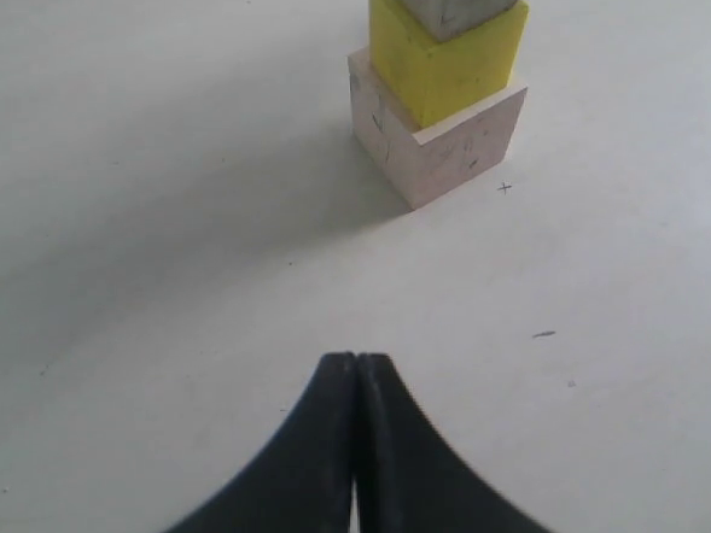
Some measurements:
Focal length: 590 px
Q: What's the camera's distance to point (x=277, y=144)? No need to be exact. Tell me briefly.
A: Point (x=277, y=144) has a depth from the camera of 0.43 meters.
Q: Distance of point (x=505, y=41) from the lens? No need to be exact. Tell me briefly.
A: The z-distance from the camera to point (x=505, y=41) is 0.31 meters.
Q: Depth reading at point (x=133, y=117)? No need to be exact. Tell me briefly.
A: The distance from the camera to point (x=133, y=117) is 0.45 meters.
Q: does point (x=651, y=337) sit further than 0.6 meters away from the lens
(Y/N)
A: N
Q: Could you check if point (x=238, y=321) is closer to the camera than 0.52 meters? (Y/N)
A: Y
